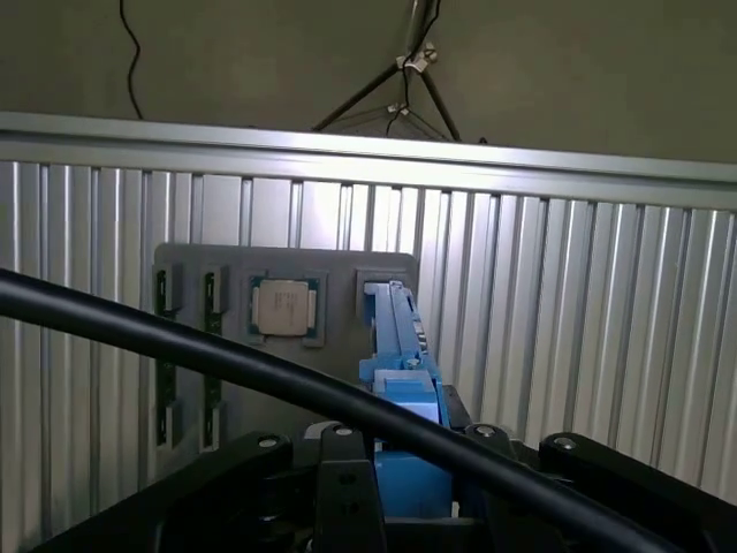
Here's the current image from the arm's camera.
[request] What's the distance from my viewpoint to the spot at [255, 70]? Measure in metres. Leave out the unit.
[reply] 1.171
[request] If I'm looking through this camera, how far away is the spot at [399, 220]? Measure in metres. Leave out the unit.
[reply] 0.365
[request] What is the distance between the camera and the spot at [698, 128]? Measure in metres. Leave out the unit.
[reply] 1.231
